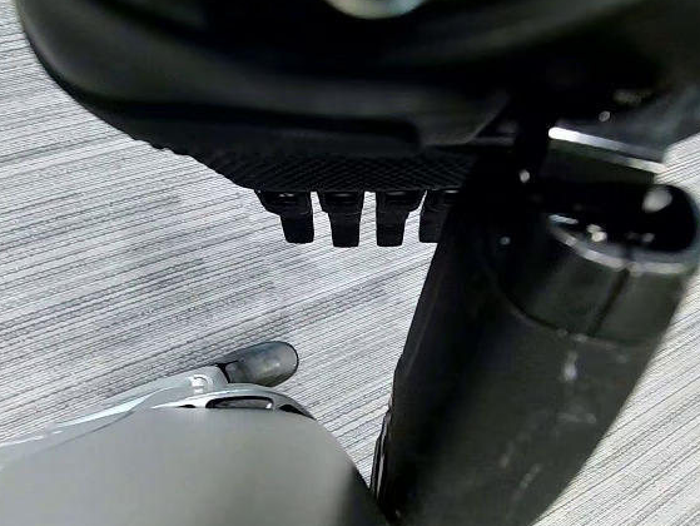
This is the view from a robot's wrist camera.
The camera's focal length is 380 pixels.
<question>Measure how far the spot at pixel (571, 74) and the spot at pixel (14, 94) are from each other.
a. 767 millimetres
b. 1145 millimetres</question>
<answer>a</answer>
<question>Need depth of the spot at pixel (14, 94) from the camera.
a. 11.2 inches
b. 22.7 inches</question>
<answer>b</answer>
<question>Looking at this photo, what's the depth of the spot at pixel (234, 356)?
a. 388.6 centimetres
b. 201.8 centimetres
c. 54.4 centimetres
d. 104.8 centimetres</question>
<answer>c</answer>
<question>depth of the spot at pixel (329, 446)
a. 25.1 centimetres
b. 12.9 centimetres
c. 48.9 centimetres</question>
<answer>b</answer>
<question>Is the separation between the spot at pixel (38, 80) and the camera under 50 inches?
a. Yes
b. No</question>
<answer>a</answer>
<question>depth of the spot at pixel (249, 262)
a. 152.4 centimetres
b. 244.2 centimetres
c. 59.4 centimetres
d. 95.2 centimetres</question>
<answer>c</answer>
